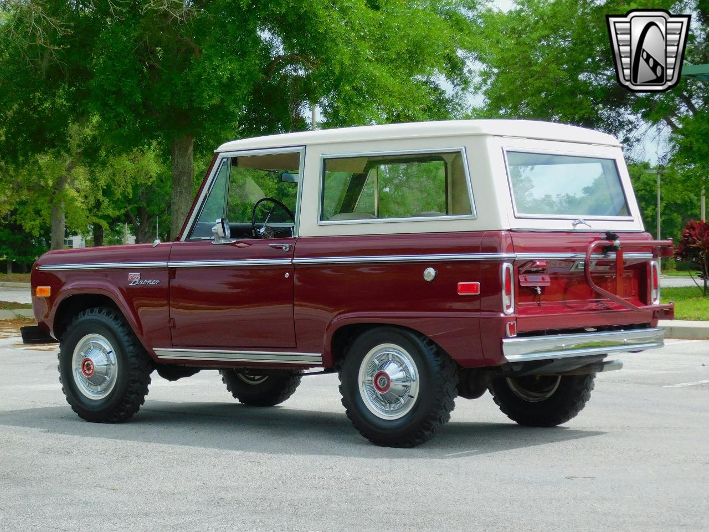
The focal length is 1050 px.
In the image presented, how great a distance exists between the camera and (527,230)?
7055mm

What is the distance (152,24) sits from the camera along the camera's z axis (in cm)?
2133

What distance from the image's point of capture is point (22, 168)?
27.6 meters

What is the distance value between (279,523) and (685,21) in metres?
27.7

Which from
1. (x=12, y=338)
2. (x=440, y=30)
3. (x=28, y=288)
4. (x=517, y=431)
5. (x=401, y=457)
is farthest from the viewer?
(x=28, y=288)

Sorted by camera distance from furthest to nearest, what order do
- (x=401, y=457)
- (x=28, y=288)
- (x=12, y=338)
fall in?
(x=28, y=288), (x=12, y=338), (x=401, y=457)

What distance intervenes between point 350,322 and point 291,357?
681 millimetres

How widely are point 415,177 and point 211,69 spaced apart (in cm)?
1359

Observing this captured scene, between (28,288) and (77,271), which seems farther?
(28,288)

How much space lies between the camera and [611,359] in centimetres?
768

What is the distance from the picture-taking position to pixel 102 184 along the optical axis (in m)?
38.1

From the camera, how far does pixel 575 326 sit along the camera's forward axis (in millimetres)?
7266

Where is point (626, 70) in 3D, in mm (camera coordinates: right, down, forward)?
(8099, -5825, 31156)

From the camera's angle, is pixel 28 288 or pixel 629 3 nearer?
pixel 629 3

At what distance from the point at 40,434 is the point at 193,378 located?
4.34m

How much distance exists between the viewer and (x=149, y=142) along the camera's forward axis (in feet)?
77.9

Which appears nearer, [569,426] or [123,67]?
[569,426]

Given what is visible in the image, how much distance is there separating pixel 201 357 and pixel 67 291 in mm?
1505

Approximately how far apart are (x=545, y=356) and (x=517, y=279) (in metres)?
0.55

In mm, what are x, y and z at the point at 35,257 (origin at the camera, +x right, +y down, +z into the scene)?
(-22637, -610, 74375)

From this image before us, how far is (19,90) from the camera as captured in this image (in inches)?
945

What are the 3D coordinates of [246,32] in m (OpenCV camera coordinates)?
(-2.15, -4.65, 20.86)

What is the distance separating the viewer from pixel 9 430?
840cm
